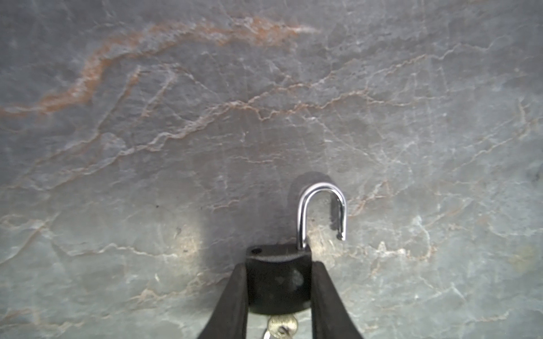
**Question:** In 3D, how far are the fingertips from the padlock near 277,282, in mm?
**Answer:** Roughly 8 millimeters.

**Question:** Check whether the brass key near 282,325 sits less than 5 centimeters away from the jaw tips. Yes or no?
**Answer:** Yes.

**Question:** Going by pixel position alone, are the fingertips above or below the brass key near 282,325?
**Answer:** Above.

